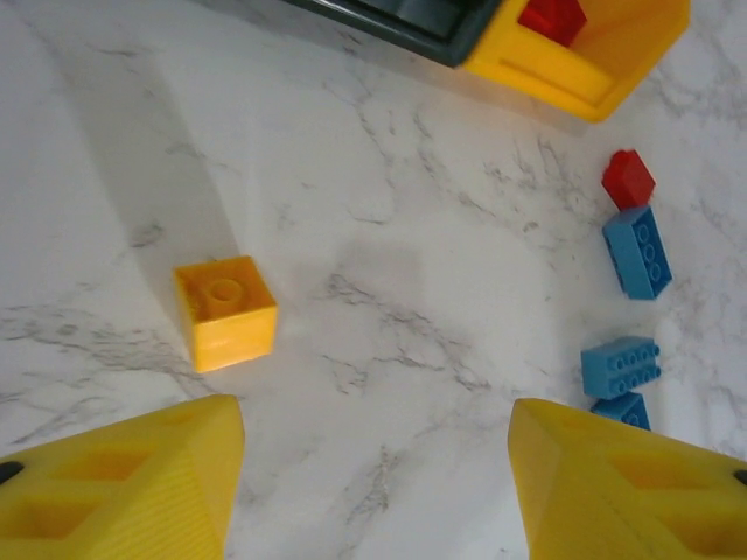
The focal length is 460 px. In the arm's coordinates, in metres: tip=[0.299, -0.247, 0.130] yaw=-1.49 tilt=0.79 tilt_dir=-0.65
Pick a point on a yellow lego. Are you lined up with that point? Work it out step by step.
Yellow lego: at (227, 302)
Spot straight below the gripper: (235, 360)
Error right in the picture: about -0.006 m
Error up in the picture: about 0.024 m
Picture right, in the arm's axes = (cos(yaw), sin(yaw)) = (cos(-1.49), sin(-1.49)) = (0.081, -0.997)
Picture up, in the arm's axes = (-sin(yaw), cos(yaw)) = (0.997, 0.081)
Move = error right * picture right + error up * picture up = -0.006 * (0.081, -0.997) + 0.024 * (0.997, 0.081) = (0.023, 0.008) m
New position = tip + move = (0.299, -0.247) + (0.023, 0.008) = (0.322, -0.239) m
Length of the move = sqrt(0.023^2 + 0.008^2) = 0.024 m
Lined up (within 0.02 m)? 0.024 >= 0.02, so no
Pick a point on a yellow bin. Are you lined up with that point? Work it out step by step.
Yellow bin: at (585, 78)
Spot straight below the gripper: (235, 360)
Error right in the picture: about 0.190 m
Error up in the picture: about 0.154 m
Picture right, in the arm's axes = (cos(yaw), sin(yaw)) = (cos(-1.49), sin(-1.49)) = (0.081, -0.997)
Picture up, in the arm's axes = (-sin(yaw), cos(yaw)) = (0.997, 0.081)
Move = error right * picture right + error up * picture up = 0.190 * (0.081, -0.997) + 0.154 * (0.997, 0.081) = (0.169, -0.177) m
New position = tip + move = (0.299, -0.247) + (0.169, -0.177) = (0.468, -0.424) m
Length of the move = sqrt(0.169^2 + (-0.177)^2) = 0.245 m
Lined up (within 0.02 m)? 0.245 >= 0.02, so no
